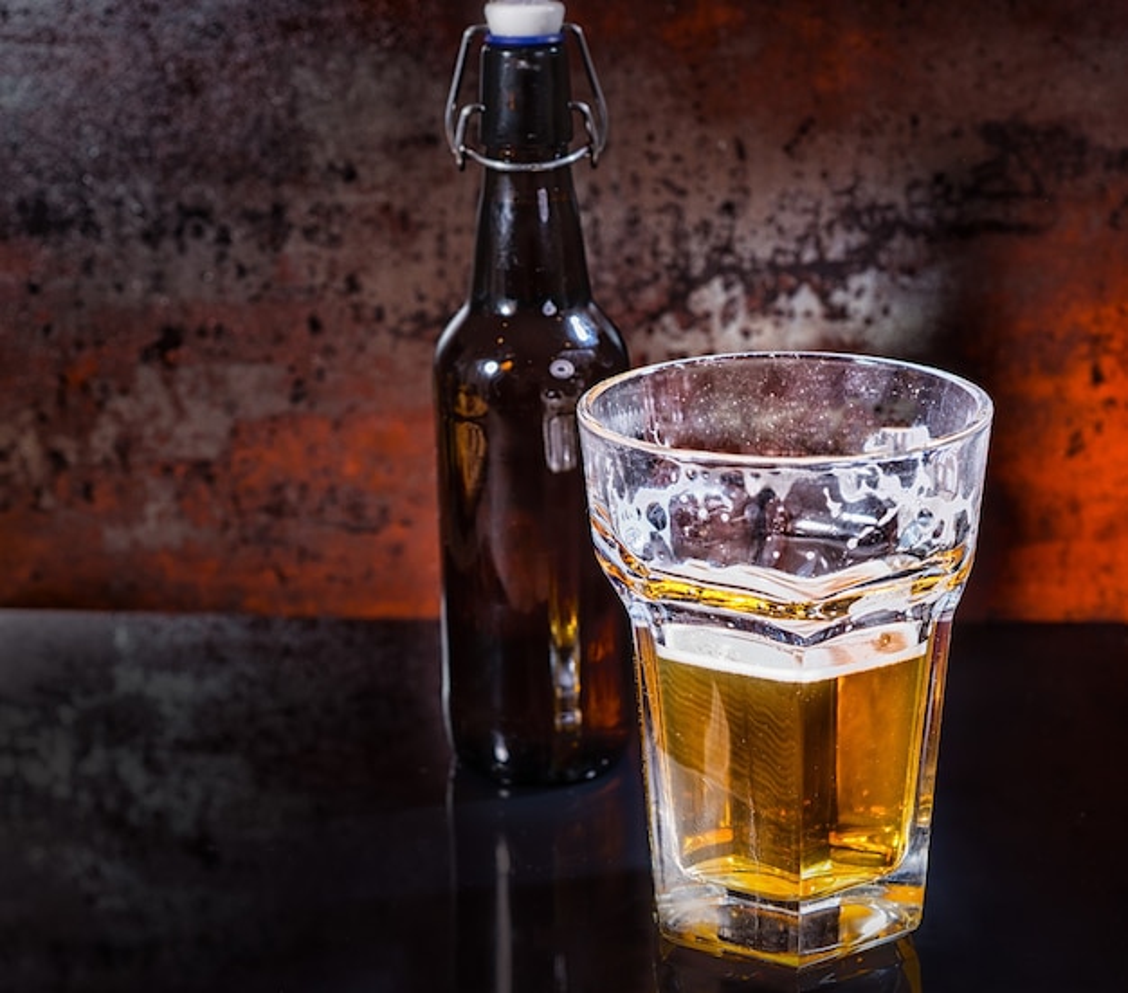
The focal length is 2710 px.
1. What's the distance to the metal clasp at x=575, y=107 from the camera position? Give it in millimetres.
Approximately 797 mm.
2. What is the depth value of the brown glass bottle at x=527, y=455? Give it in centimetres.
It's roughly 79.9 cm from the lens.
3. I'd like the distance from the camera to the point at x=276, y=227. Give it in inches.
Roughly 36.6 in from the viewpoint.
